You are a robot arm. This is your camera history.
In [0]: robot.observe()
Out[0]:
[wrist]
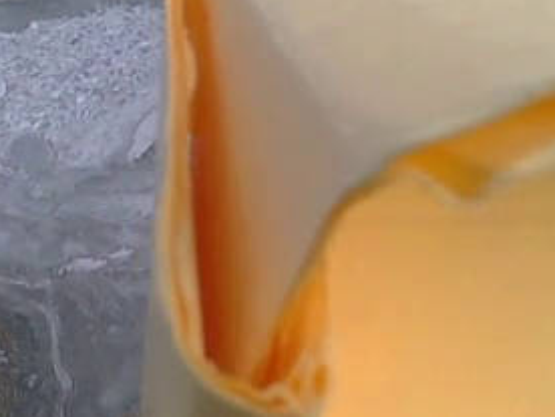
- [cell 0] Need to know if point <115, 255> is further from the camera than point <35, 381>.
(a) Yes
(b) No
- (a) Yes
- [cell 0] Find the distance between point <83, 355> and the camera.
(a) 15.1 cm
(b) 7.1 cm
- (a) 15.1 cm
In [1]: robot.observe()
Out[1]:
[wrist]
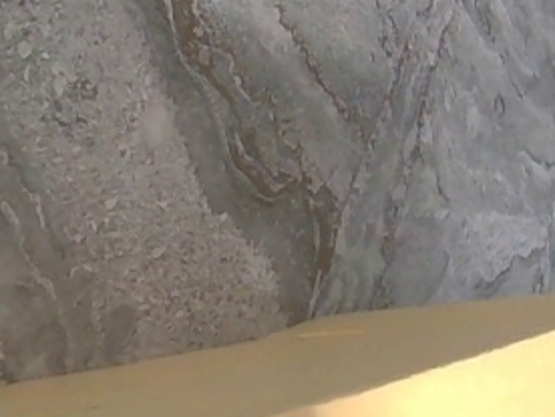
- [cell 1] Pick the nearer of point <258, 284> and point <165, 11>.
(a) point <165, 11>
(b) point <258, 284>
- (a) point <165, 11>
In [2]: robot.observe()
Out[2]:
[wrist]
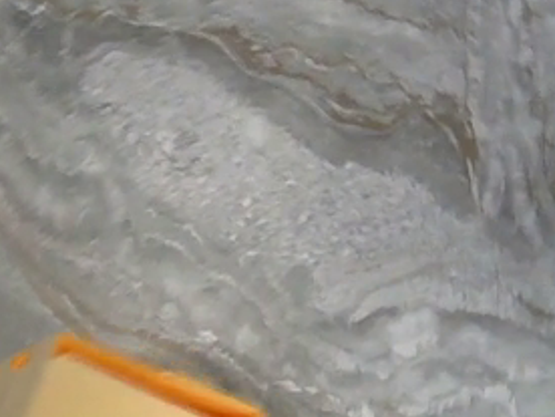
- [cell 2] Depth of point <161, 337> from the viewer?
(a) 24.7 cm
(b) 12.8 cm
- (a) 24.7 cm
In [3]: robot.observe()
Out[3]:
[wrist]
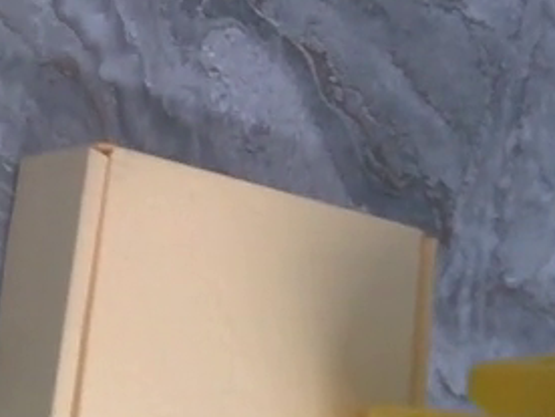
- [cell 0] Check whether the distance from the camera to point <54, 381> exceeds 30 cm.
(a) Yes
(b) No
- (b) No
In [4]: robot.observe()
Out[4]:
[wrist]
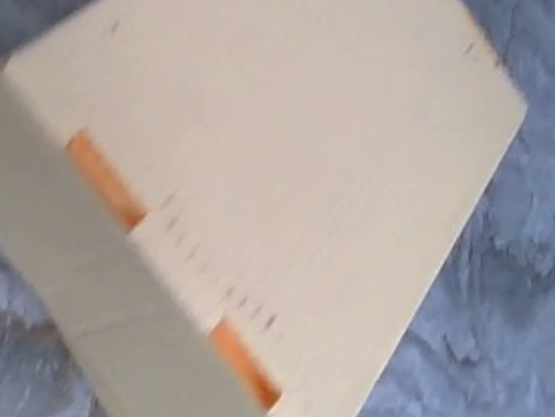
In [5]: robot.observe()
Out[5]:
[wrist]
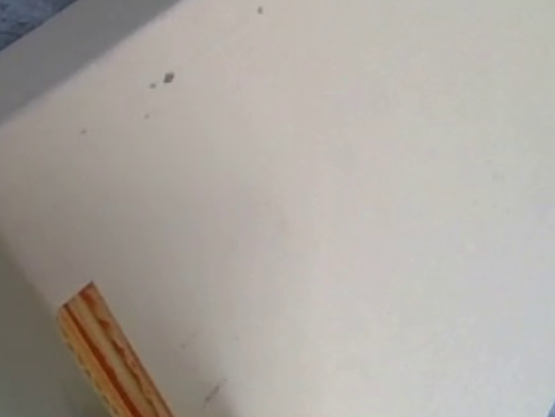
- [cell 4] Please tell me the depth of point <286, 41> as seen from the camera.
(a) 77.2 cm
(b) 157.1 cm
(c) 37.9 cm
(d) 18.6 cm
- (d) 18.6 cm
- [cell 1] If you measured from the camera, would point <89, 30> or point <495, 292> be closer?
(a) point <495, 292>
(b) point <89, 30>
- (b) point <89, 30>
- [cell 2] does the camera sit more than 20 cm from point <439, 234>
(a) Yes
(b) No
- (a) Yes
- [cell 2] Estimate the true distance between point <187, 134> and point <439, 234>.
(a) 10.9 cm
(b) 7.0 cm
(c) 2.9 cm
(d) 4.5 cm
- (a) 10.9 cm
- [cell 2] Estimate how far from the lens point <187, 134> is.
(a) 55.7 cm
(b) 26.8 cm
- (b) 26.8 cm
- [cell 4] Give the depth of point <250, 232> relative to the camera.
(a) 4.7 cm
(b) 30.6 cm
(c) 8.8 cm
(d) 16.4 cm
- (d) 16.4 cm
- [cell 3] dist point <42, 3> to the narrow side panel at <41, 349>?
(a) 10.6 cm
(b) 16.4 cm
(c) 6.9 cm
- (a) 10.6 cm
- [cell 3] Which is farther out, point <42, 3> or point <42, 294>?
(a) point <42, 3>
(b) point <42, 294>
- (a) point <42, 3>
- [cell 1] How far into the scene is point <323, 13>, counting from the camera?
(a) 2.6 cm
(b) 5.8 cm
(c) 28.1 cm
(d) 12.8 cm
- (c) 28.1 cm
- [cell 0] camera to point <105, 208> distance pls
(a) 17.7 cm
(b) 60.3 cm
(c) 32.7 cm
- (a) 17.7 cm
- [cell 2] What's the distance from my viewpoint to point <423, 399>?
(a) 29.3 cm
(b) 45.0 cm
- (a) 29.3 cm
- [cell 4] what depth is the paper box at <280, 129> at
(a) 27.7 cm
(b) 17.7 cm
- (b) 17.7 cm
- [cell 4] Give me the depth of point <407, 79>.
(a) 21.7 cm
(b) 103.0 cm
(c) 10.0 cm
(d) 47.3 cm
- (a) 21.7 cm
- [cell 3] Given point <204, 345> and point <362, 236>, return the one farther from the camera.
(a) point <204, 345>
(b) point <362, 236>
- (b) point <362, 236>
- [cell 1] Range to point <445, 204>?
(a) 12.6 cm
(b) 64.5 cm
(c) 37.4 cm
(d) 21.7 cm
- (c) 37.4 cm
